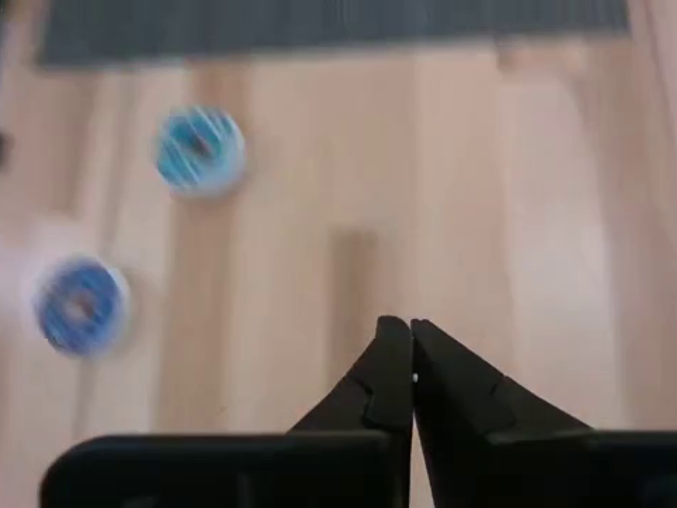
Which has more distance from the camera: the surface at (62,233) or the surface at (323,449)?
The surface at (62,233).
Determine whether the surface at (239,394) is positioned farther from the camera than the surface at (440,409). (Y/N)
Y.
Which one is more distant from the lens: the surface at (566,177) or the surface at (354,401)?
The surface at (566,177).
Looking at this photo, what's the depth of the surface at (550,27)? (in metres)
0.234 metres.
